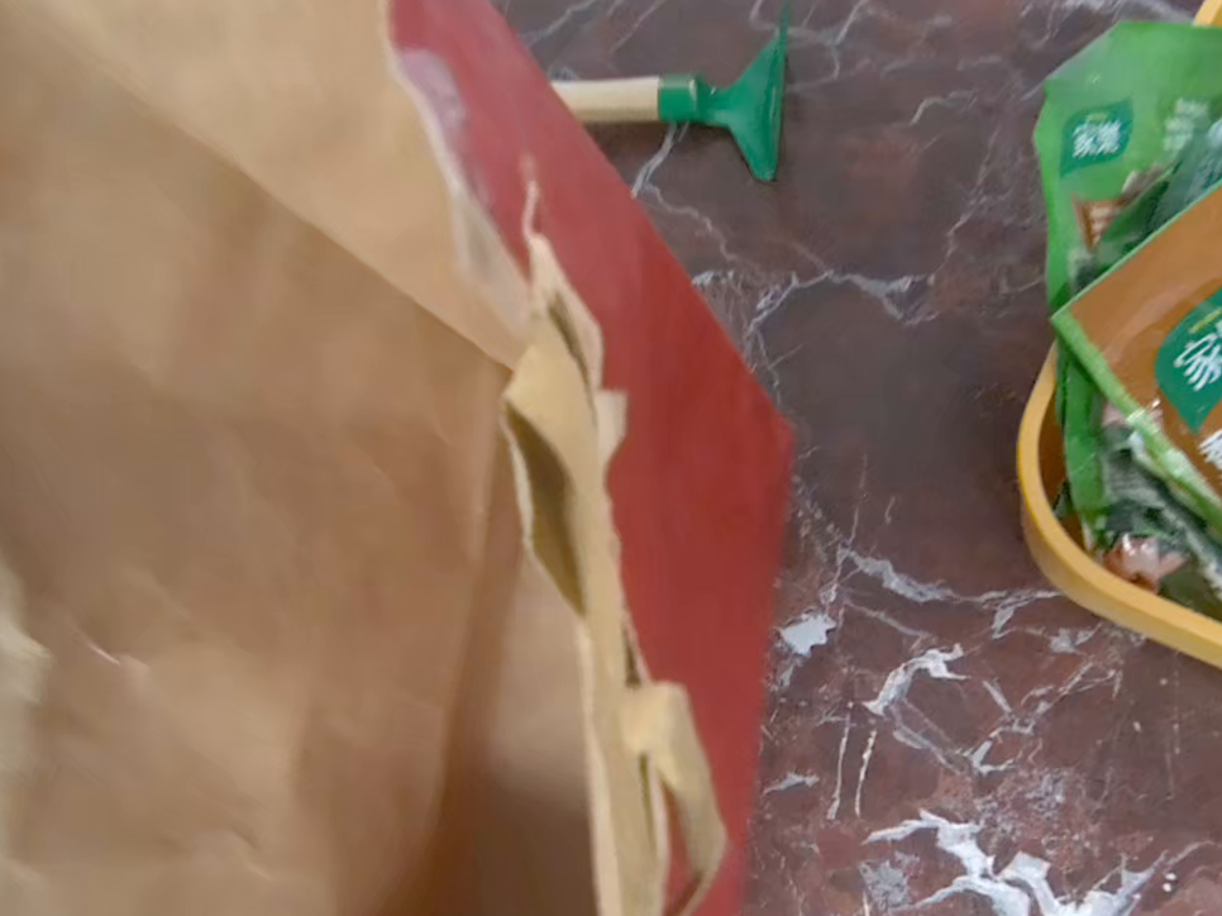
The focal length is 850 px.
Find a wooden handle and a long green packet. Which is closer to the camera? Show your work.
Wooden handle: pixel (605, 92), depth ≈ 41.4 cm
Long green packet: pixel (1136, 98), depth ≈ 28.2 cm
Comparison: 28.2 < 41.4
Answer: long green packet
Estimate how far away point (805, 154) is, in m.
0.403
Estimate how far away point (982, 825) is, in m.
0.323
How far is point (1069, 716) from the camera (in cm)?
32.4
